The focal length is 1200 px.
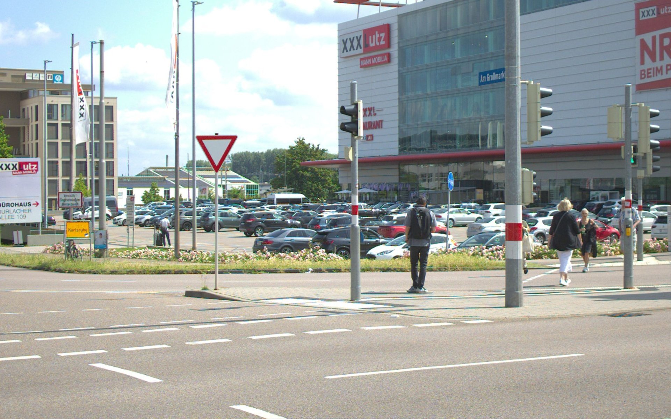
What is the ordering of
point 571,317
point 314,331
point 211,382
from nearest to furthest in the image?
point 211,382
point 314,331
point 571,317

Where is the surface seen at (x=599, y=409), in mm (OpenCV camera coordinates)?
(1865, 1423, 8376)

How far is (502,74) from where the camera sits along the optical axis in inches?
674

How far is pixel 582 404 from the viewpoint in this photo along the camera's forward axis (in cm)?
851

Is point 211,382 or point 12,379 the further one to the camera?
point 12,379

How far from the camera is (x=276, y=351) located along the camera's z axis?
12348mm

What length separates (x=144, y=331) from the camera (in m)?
15.2

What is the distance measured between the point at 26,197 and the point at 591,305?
2591 inches

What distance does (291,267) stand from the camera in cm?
3482

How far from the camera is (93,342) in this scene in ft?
45.9

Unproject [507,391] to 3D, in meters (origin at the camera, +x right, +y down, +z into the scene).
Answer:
(1.33, 1.42, 9.18)

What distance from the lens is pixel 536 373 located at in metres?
10.3

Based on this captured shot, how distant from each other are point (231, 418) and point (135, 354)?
439 cm

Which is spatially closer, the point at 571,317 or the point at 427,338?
the point at 427,338

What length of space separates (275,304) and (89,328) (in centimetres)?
415

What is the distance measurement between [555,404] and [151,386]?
11.6 ft

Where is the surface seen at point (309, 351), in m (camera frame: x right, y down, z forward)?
(-0.25, 1.49, 12.27)

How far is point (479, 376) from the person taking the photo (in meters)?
10.1

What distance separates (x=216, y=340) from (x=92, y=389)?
12.1 ft

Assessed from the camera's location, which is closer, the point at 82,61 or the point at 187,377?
the point at 187,377

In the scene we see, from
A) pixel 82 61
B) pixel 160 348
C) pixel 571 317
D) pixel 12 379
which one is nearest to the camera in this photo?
pixel 12 379

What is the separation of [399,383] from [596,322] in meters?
5.52

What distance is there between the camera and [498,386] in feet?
31.3
